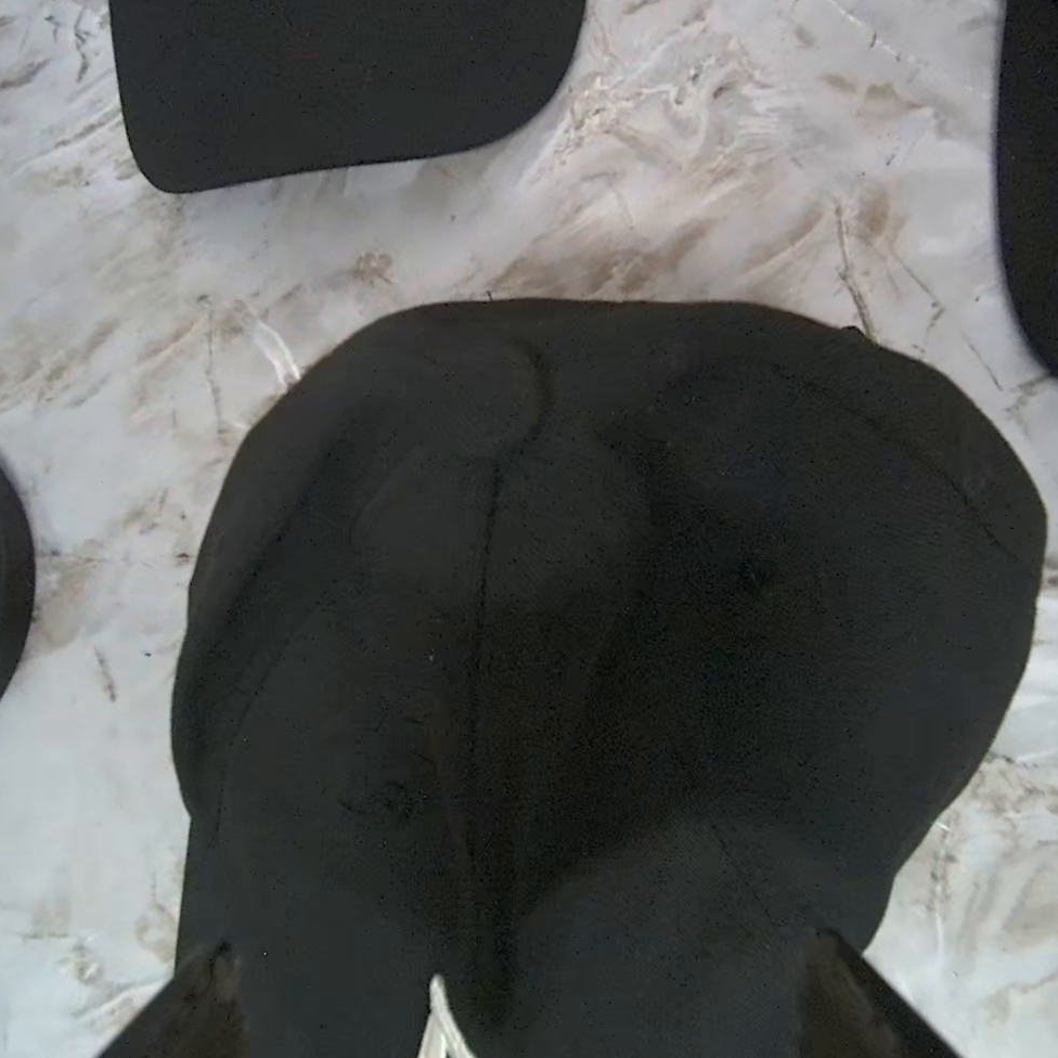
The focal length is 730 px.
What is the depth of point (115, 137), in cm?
25.6
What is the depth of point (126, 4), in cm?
25.0
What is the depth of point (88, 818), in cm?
21.6
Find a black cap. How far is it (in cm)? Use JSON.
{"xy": [336, 24], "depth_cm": 22.3}
